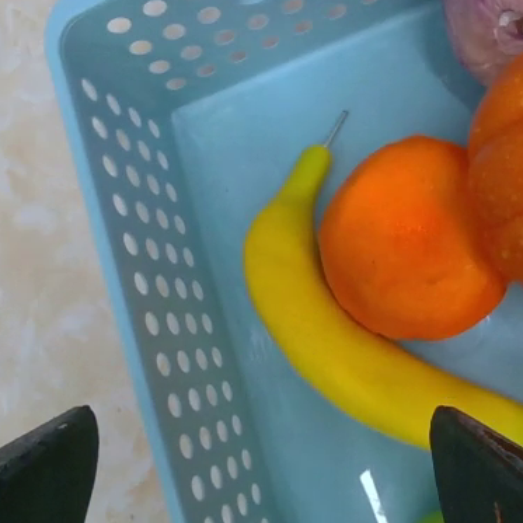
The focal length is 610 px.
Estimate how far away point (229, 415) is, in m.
0.25
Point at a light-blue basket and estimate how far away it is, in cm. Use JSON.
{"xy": [206, 80], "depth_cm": 26.6}
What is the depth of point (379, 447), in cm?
26.2
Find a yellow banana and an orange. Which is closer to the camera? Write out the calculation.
Yellow banana: at (384, 387), depth ≈ 22.5 cm
Orange: at (417, 286), depth ≈ 20.4 cm
Depths: 20.4 < 22.5
Closer to the camera: orange
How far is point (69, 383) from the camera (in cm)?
30.4
